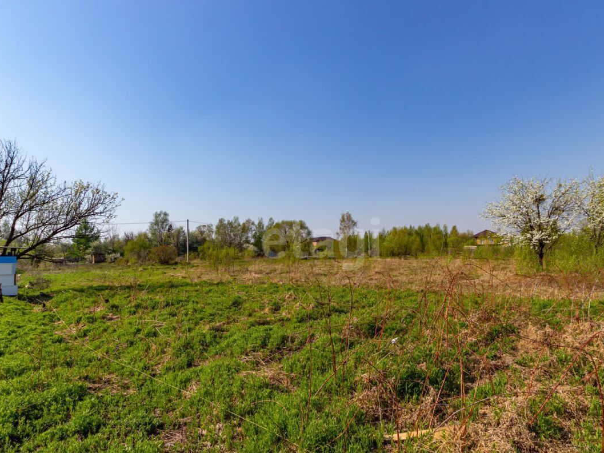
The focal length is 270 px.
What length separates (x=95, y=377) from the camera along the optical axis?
13.9ft

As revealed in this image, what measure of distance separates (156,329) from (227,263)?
10441 mm

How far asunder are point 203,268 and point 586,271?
17.3 m

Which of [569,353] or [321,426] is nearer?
[321,426]

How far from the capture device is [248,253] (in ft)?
80.2

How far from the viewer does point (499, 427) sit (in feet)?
7.91

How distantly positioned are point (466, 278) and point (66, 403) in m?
5.47

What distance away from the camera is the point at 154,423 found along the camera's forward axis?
10.4 feet

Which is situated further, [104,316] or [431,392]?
[104,316]

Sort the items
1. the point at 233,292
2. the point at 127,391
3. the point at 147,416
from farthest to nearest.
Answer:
the point at 233,292 → the point at 127,391 → the point at 147,416

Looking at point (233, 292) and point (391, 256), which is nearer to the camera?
point (233, 292)

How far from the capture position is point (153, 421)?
3.18 metres

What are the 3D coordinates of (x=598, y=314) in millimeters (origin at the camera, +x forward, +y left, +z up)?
(5334, -6376, -1905)

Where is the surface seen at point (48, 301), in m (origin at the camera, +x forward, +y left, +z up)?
(8.75, 7.53, -2.29)

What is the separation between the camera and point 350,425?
2.74 metres

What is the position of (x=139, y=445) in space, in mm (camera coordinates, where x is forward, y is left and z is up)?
(2783, 1569, -2157)

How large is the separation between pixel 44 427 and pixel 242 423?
2097mm

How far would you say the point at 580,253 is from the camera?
11.2 m

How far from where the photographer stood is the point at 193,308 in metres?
7.47

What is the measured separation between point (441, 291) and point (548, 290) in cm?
685

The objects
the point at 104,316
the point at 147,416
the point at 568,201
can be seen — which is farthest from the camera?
the point at 568,201

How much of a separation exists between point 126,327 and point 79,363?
156 centimetres

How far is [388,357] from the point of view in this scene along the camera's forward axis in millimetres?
4069
